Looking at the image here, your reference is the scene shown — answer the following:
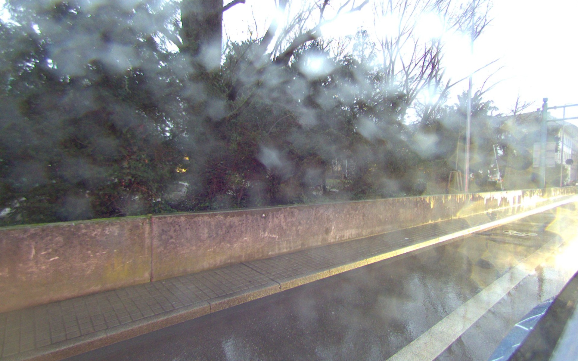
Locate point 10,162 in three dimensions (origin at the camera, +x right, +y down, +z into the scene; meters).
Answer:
(-3.91, -0.19, 4.25)

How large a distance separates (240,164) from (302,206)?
1.81 m

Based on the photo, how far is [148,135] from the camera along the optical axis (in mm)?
5673

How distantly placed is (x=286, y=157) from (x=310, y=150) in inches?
24.8

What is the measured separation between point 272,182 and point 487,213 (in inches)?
379

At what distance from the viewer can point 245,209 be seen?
20.7 feet

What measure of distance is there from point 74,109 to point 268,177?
4121 millimetres

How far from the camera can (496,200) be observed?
13215 millimetres

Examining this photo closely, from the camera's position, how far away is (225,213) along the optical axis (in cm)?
646

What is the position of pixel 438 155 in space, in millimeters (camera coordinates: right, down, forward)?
(10451, -1452, 20395)

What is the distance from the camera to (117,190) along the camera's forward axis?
5.63m

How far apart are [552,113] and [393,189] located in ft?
78.3

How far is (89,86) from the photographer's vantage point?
4.95 m

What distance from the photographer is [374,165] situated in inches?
371

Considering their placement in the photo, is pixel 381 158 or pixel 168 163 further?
pixel 381 158

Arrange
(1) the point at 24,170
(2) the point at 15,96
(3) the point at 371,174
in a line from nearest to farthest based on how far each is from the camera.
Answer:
(1) the point at 24,170
(2) the point at 15,96
(3) the point at 371,174

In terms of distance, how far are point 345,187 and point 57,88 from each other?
25.6 ft

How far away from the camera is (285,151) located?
6.96m

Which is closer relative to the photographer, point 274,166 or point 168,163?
point 168,163

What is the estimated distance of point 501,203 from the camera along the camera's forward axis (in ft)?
44.8

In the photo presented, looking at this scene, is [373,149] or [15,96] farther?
[373,149]

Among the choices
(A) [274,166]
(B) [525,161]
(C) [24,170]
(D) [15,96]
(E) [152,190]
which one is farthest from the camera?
(B) [525,161]

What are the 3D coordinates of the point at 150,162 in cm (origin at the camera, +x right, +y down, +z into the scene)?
(-298, -31, 658)
